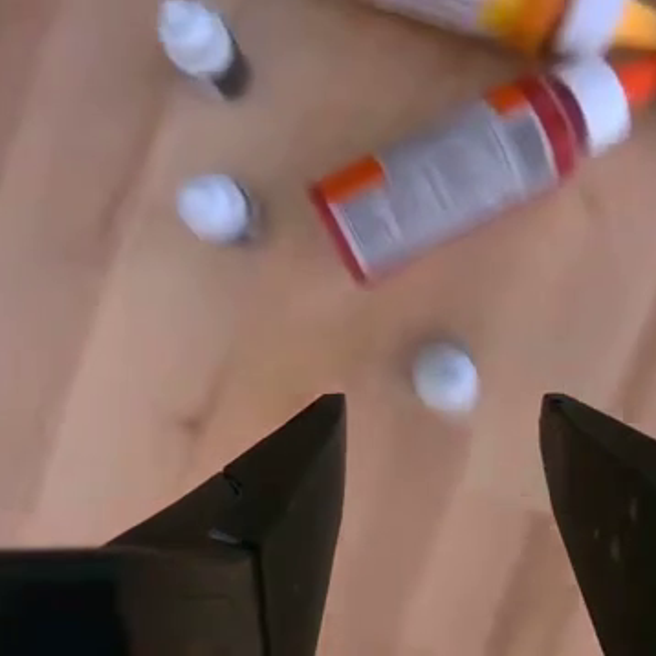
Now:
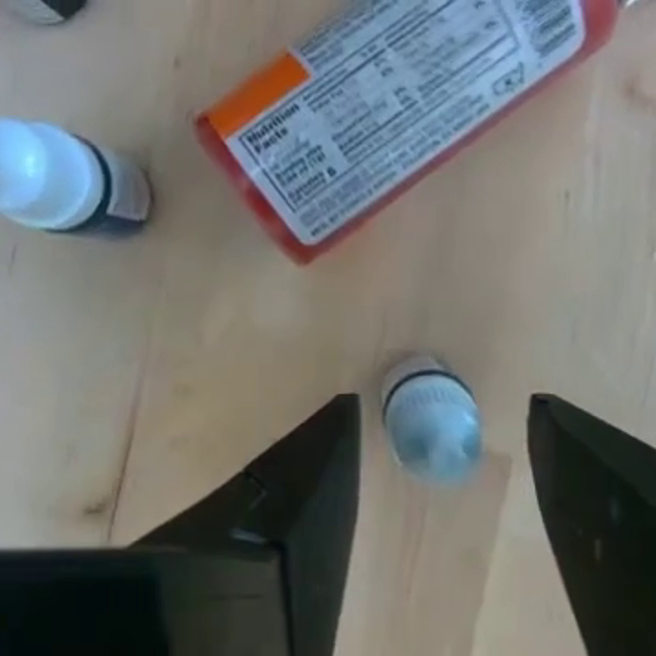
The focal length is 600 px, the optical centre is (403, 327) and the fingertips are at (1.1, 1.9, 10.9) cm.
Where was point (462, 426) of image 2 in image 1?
[466, 381]
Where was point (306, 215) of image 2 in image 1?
[370, 257]
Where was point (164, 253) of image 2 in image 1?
[265, 260]
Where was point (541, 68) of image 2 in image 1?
[528, 194]
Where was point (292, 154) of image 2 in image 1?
[367, 221]
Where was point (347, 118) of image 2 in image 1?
[404, 206]
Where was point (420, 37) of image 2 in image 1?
[455, 165]
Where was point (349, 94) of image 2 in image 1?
[407, 191]
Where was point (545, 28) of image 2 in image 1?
[532, 172]
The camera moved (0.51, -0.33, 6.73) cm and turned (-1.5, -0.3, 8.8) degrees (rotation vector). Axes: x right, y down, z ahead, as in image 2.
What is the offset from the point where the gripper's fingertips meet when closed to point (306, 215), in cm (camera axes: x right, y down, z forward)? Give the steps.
Same point in image 1: (370, 257)
Lens distortion: small
Without the rotation = (370, 257) rotated by (1.5, 0.3, -8.8) degrees = (361, 247)
Disparity in x = 361 - 306 = 55 px
Pixels from centre = 361 - 403 = -42 px
Depth = (focal length * move right - pixels from centre * move ahead) / disparity = (600 * 0.51 - (-42) * 6.73) / 55 = (306 - (-282.66)) / 55 = 588.66 / 55 = 10.7 cm
Right of the camera = (x - centre x) * depth / focal length = (306 - 403) * 10.7 / 600 = -1.7 cm
Down from the camera = (y - centre y) * depth / focal length = (215 - 327) * 10.7 / 600 = -2.0 cm
From the fingertips = (right, down, depth) - fingertips = (-1.7, -2.0, 10.7) - (1.1, 1.9, 10.9) = (-2.8, -3.9, -0.2) cm
Between the fingers? no
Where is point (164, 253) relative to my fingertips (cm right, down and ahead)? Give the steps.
Same point in image 1: (265, 260)
Lens distortion: small
Without the rotation = (265, 260) rotated by (1.5, 0.3, -8.8) degrees = (258, 266)
Disparity in x = 258 - 164 = 94 px
Pixels from centre = 258 - 403 = -145 px
Depth = (focal length * move right - pixels from centre * move ahead) / disparity = (600 * 0.51 - (-145) * 6.73) / 94 = (306 - (-975.85)) / 94 = 1281.85 / 94 = 13.6 cm
Right of the camera = (x - centre x) * depth / focal length = (164 - 403) * 13.6 / 600 = -5.4 cm
Down from the camera = (y - centre y) * depth / focal length = (253 - 327) * 13.6 / 600 = -1.7 cm
From the fingertips = (right, down, depth) - fingertips = (-5.4, -1.7, 13.6) - (1.1, 1.9, 10.9) = (-6.5, -3.6, 2.7) cm
Between the fingers? no
